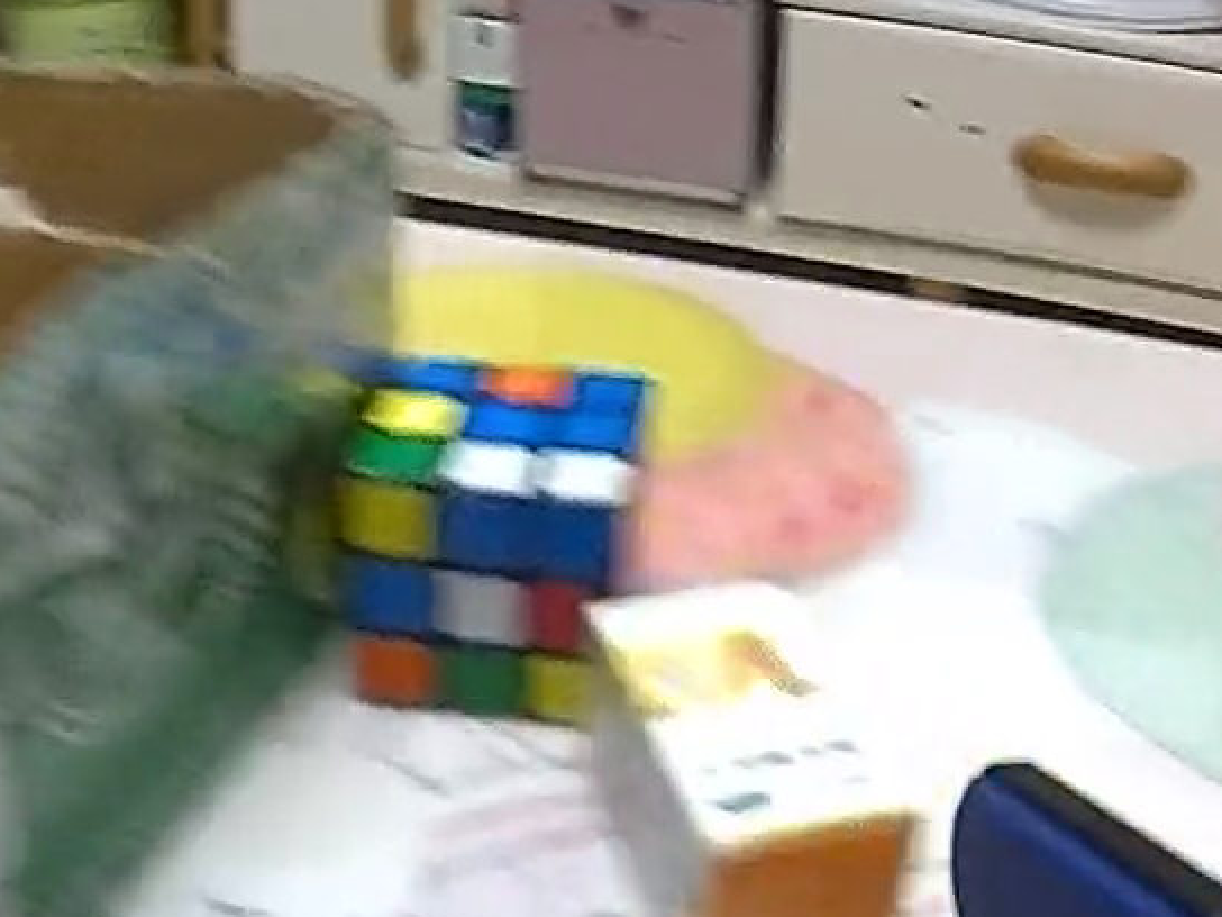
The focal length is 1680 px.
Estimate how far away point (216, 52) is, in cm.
154.8
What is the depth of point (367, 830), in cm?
28.4
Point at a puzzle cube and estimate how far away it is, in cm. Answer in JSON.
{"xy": [486, 488], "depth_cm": 28.6}
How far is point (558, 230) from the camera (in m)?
1.518
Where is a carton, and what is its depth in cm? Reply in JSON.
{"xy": [135, 275], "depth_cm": 23.3}
